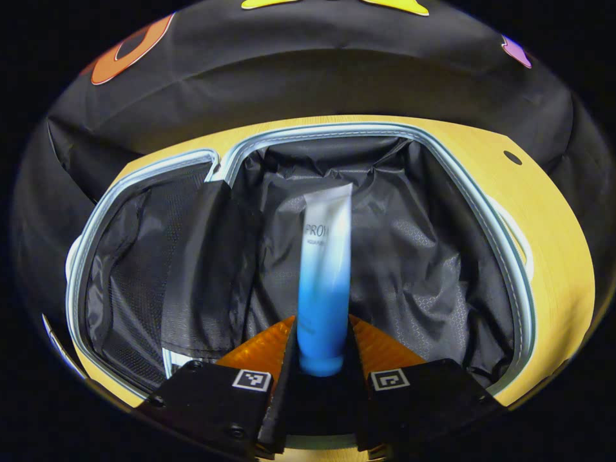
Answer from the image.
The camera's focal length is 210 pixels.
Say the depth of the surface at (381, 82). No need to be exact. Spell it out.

Eleven inches

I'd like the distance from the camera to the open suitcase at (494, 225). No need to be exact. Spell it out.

Four inches

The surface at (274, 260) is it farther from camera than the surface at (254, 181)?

No

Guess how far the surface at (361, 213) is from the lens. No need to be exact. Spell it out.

Eight inches

